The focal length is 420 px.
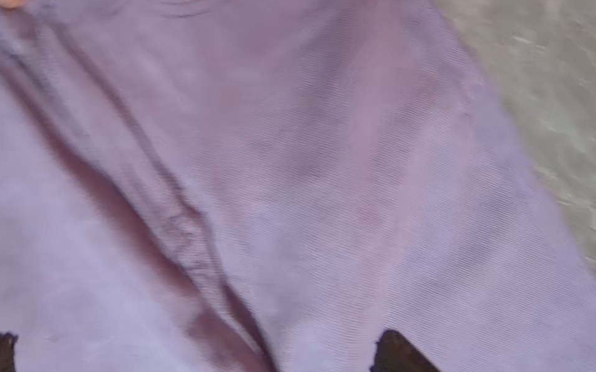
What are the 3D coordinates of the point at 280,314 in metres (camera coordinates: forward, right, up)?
(0.259, -0.013, -0.068)

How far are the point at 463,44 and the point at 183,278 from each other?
0.726 feet

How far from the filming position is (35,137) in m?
0.186

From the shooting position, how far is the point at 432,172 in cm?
29.2

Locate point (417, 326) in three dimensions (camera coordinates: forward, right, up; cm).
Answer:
(30.2, 6.9, -7.9)

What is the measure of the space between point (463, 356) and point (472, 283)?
0.045m

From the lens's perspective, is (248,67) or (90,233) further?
(248,67)

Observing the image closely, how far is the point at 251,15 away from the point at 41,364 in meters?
0.208

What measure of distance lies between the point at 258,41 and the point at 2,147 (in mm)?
147

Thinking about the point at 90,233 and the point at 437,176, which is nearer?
the point at 90,233

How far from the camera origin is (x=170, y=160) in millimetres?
219

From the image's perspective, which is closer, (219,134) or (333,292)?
(219,134)

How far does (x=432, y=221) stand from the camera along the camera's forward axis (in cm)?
29.6

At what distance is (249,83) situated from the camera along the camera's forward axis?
9.17 inches

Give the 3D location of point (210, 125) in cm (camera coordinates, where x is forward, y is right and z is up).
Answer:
(22.6, -4.9, 3.1)

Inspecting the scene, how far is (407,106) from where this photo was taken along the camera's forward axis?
0.914 feet

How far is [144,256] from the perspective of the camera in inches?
8.61

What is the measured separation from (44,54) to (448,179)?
0.252 meters

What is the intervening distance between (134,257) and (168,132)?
0.214 feet

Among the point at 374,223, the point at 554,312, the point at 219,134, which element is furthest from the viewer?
the point at 554,312

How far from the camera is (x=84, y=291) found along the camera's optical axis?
207mm

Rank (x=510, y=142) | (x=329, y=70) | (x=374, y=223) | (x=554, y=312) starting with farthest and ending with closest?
(x=554, y=312) > (x=510, y=142) > (x=374, y=223) > (x=329, y=70)

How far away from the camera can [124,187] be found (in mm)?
210
